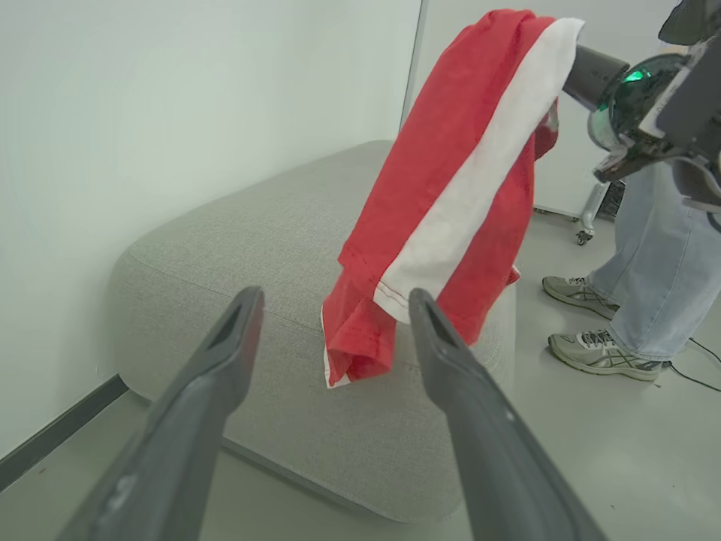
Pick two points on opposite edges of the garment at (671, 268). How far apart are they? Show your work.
Physical size ≈ 27.8 cm
Edges: (615, 235), (716, 296)
Size in pixels = √((716 − 615)² + (296 − 235)²) = 118 px
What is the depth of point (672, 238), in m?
0.710
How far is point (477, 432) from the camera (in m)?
0.084
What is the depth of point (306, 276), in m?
0.453
